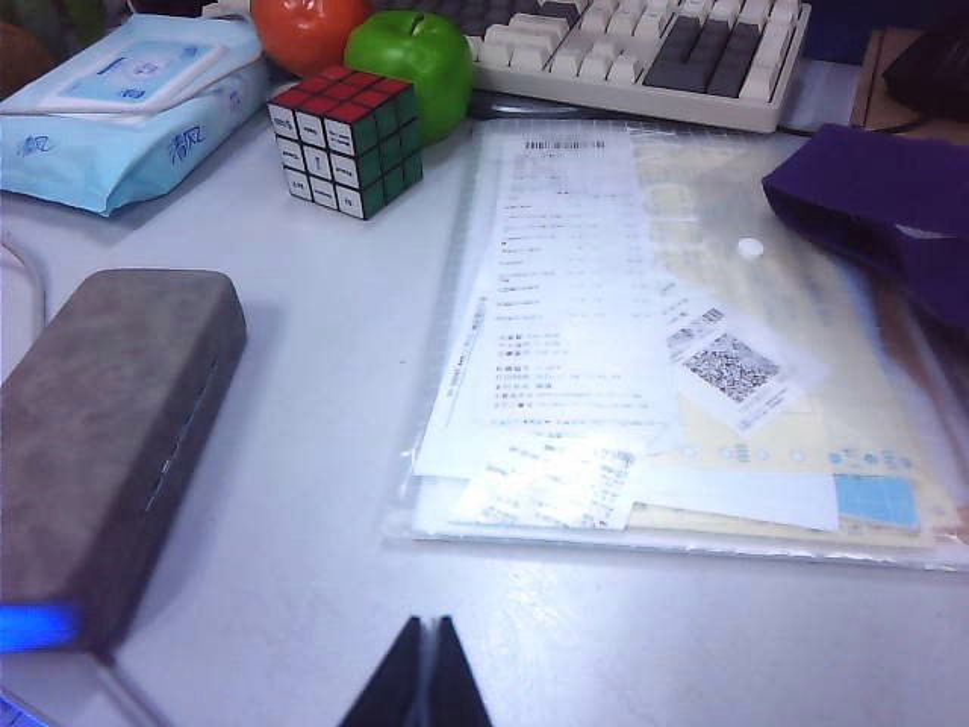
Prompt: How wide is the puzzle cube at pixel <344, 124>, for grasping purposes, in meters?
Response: 0.079

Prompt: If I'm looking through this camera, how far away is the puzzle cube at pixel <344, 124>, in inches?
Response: 13.9

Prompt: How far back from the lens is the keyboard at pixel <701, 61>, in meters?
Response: 0.431

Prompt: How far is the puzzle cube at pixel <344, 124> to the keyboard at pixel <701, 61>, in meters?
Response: 0.230

